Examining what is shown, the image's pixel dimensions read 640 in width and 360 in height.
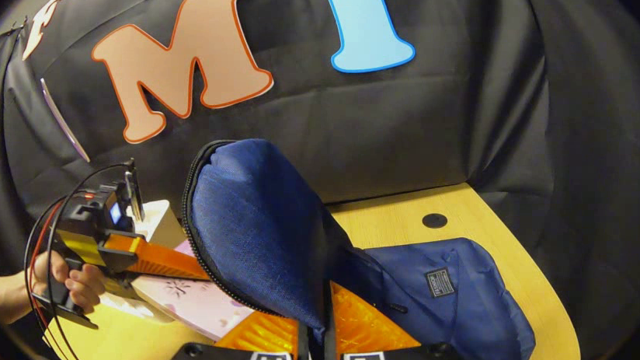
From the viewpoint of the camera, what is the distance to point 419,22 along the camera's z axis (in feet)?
1.17

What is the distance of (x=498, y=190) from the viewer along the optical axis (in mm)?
543

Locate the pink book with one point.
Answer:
[196, 302]

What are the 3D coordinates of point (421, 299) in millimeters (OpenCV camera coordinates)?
(131, 176, 269)

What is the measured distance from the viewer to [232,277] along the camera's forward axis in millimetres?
94

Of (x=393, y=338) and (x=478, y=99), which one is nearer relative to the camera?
(x=393, y=338)

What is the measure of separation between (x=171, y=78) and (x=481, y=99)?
65.4 cm

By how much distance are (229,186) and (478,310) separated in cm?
32.3

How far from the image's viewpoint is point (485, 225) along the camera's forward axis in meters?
0.42

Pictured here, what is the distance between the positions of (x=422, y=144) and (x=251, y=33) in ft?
1.42

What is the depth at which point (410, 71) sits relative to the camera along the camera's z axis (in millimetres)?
415

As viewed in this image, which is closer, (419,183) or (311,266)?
(311,266)

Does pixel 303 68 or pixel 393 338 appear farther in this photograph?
pixel 303 68

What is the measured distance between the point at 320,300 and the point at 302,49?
17.41 inches

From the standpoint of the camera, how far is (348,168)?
536mm

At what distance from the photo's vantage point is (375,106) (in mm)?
457

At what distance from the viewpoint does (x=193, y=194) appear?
0.349 feet

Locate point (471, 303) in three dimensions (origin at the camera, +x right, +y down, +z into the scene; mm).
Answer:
(195, 180, 238)
